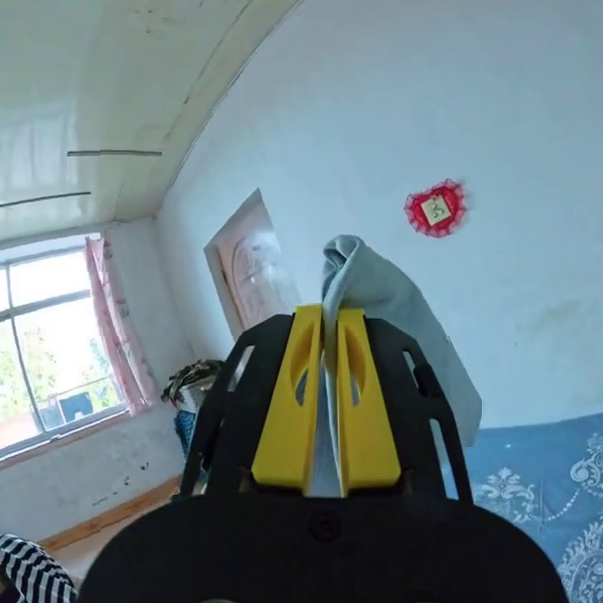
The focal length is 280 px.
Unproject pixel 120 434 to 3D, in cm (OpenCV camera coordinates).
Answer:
(-246.9, 173.8, 306.0)

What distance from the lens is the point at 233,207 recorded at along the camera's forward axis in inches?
97.51

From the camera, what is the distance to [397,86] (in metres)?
1.202

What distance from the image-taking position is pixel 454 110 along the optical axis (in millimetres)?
1046

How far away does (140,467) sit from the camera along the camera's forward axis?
3053 mm

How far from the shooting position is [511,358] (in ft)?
3.518

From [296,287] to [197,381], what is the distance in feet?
5.796

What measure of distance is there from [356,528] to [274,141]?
228.4 centimetres

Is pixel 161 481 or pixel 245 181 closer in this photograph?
pixel 245 181

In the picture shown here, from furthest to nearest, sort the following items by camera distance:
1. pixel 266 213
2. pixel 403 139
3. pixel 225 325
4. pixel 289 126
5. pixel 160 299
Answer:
pixel 160 299 > pixel 225 325 > pixel 266 213 > pixel 289 126 > pixel 403 139

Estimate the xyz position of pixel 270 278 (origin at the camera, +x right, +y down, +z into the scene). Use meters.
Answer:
(-0.274, -0.203, 2.459)

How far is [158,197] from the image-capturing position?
3.709 m

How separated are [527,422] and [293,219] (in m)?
1.931

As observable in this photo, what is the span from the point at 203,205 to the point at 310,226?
65.05 inches

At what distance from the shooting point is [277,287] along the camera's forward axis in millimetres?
2402

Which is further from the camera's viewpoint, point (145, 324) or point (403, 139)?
point (145, 324)

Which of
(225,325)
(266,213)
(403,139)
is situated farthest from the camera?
(225,325)

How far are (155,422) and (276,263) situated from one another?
9.528 feet

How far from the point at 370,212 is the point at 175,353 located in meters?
3.464

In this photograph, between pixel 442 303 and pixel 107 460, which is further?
pixel 107 460

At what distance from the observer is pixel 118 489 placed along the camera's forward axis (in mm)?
2757

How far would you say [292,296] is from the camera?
2.288 m

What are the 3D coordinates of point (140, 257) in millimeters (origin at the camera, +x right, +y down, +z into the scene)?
(-2492, -684, 3913)
